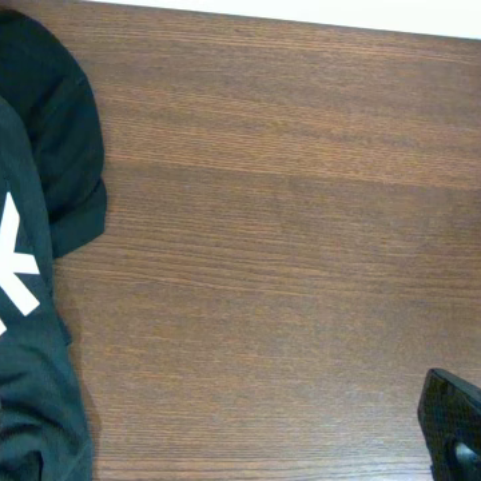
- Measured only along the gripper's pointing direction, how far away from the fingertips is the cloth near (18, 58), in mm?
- Roughly 337 mm.
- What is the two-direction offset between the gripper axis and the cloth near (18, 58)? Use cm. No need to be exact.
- Left: 17 cm, up: 5 cm.
